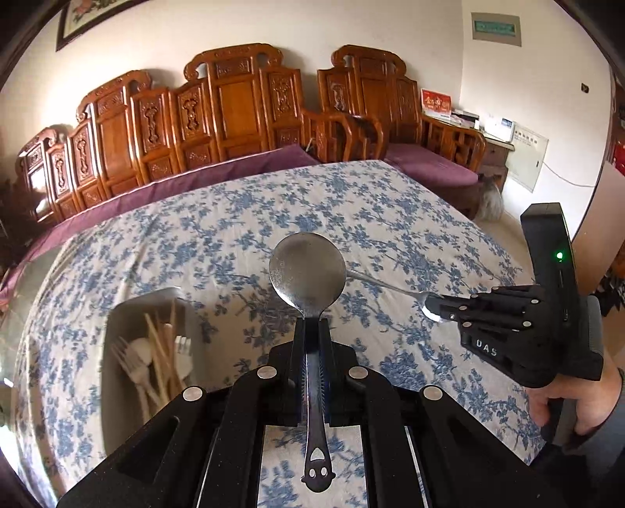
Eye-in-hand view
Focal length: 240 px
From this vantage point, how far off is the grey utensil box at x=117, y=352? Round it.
It's about 0.20 m away.
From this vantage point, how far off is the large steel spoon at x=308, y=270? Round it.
It's about 0.14 m away.
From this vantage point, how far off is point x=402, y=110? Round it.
It's about 1.23 m away.
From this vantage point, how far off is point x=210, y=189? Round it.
It's about 0.57 m away.
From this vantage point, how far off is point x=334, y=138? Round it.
It's about 0.84 m away.
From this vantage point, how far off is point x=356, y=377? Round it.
It's about 0.08 m away.
